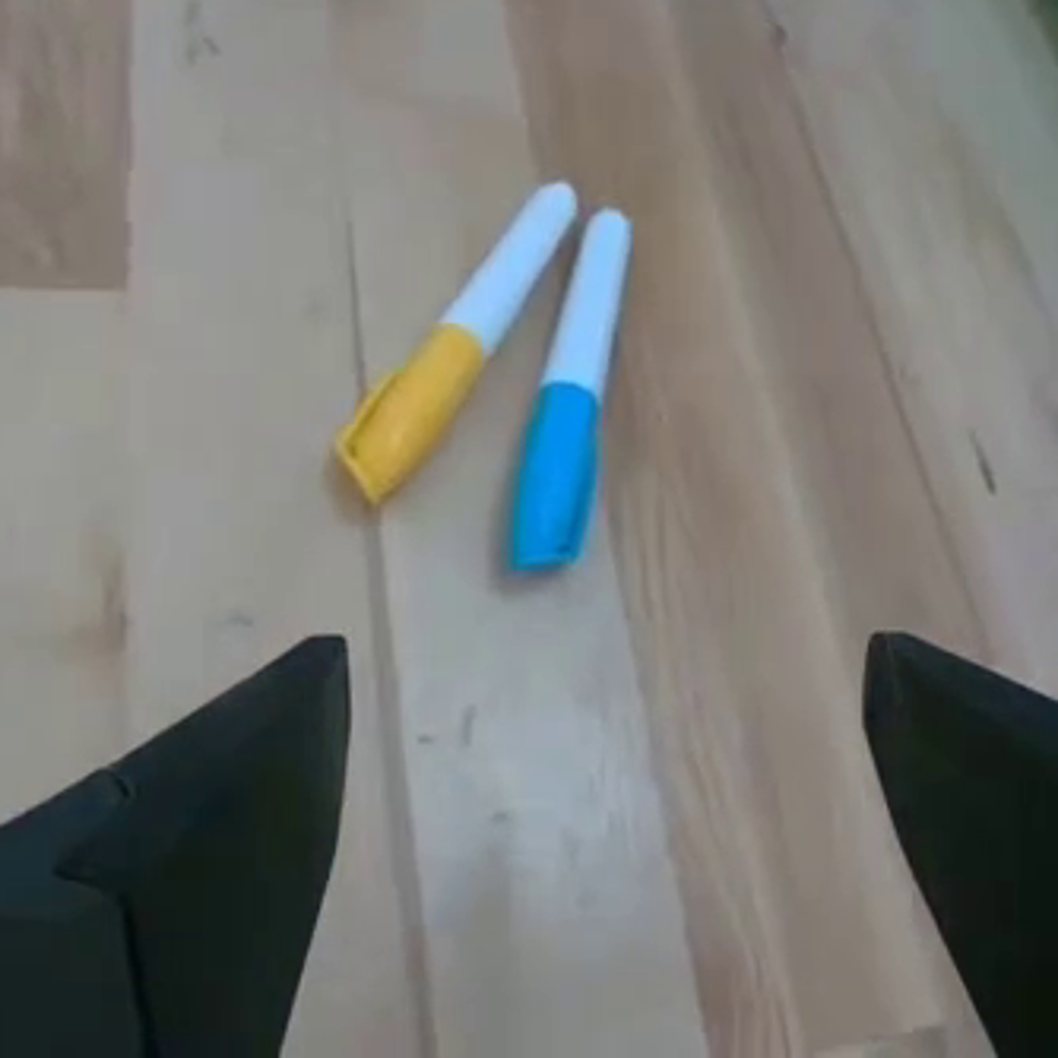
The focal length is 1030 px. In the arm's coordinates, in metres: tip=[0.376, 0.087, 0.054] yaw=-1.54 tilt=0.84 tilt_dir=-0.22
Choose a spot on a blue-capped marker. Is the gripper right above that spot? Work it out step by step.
Blue-capped marker: at (559, 454)
Where the gripper would land: (463, 783)
Error right in the image ≈ 0.015 m
Error up in the image ≈ 0.059 m
Image right, in the arm's axes = (cos(yaw), sin(yaw)) = (cos(-1.54), sin(-1.54)) = (0.031, -1.000)
Image up, in the arm's axes = (-sin(yaw), cos(yaw)) = (1.000, 0.031)
Move = error right × image right + error up × image up = 0.015 × (0.031, -1.000) + 0.059 × (1.000, 0.031) = (0.059, -0.013) m
New position = tip + move = (0.376, 0.087) + (0.059, -0.013) = (0.435, 0.074) m
Distance to move = √(0.059² + (-0.013)²) = 0.060 m
Lined up (within 0.02 m)? 0.060 ≥ 0.02, so no
